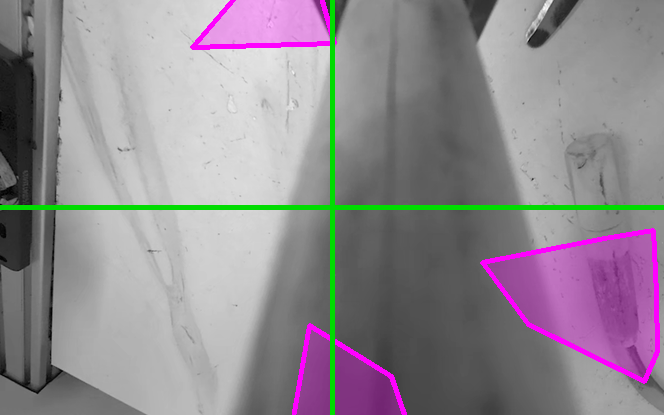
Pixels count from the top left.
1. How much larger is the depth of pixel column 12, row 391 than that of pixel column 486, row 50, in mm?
about 337 millimeters
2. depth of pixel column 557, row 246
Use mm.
about 214 millimeters
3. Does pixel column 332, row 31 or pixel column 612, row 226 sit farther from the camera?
pixel column 612, row 226
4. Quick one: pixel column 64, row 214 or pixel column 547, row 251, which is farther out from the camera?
pixel column 64, row 214
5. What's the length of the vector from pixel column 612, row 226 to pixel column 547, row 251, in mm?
about 47 millimeters
